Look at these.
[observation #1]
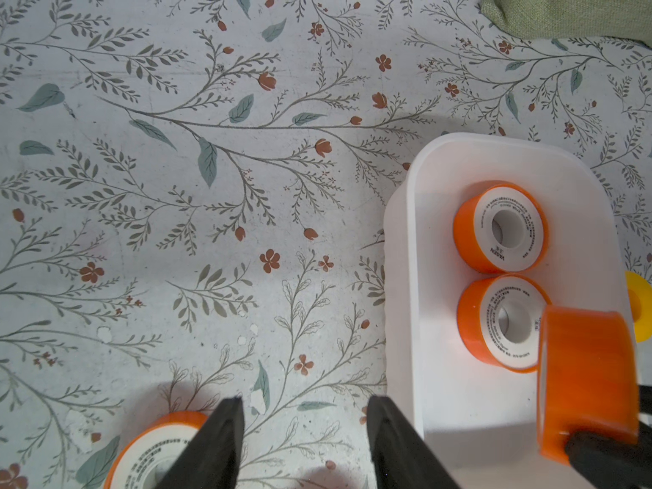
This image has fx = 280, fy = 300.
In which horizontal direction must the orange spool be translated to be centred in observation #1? left
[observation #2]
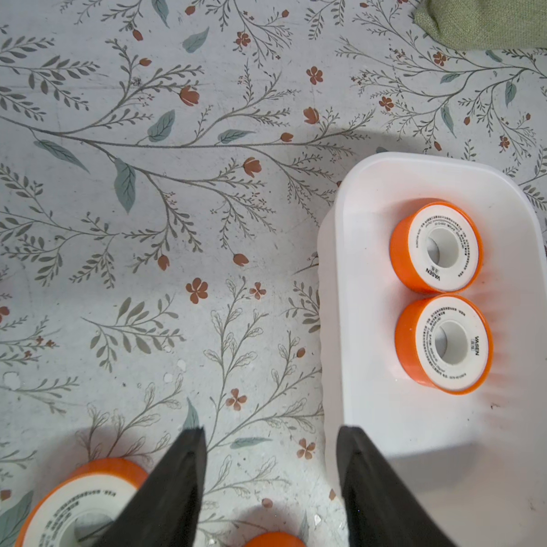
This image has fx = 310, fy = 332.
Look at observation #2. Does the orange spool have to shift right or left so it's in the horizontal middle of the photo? left
